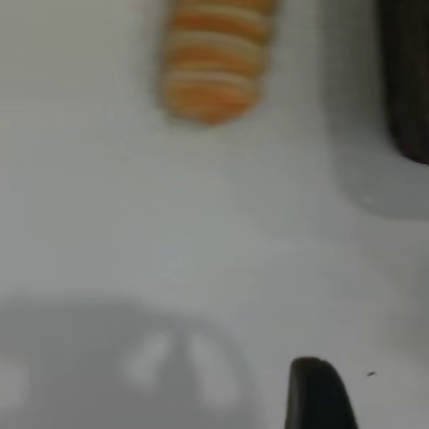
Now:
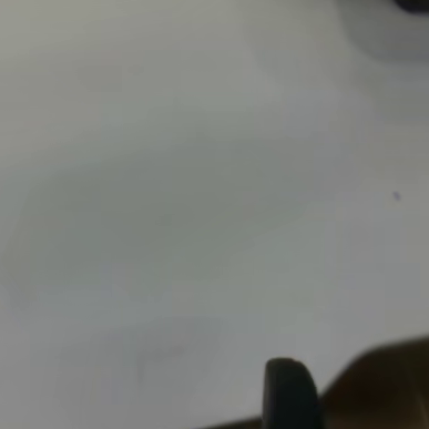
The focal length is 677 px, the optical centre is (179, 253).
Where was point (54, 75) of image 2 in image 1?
out of view
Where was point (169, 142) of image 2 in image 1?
[129, 299]
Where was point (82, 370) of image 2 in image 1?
out of view
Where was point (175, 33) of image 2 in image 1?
[140, 164]
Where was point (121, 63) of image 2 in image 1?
[76, 199]
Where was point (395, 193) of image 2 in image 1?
[369, 367]
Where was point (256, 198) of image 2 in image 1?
[223, 370]
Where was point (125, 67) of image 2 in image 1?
[81, 204]
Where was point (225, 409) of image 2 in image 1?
out of view
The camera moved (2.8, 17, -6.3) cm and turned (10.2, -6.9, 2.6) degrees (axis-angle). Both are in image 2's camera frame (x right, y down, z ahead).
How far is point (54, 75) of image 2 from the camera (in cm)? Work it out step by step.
Same point in image 1: out of view, so can't triangulate
Estimated depth ≈ 46.1 cm
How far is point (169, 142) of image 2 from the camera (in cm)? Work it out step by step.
Same point in image 1: (129, 299)
Lens distortion: small
With the camera's turn undone = (129, 299) rotated by (-10.2, 6.9, -2.6) degrees = (216, 423)
Parallax in y = 423 - 142 = 281 px
Pixels from centre = 423 - 253 = 170 px
Depth = (focal length * move down - pixels from centre * move ahead) / parallax = (677 * 17 - 170 * (-6.3)) / 281 = (11509 - (-1071)) / 281 = 12580 / 281 = 44.8 cm
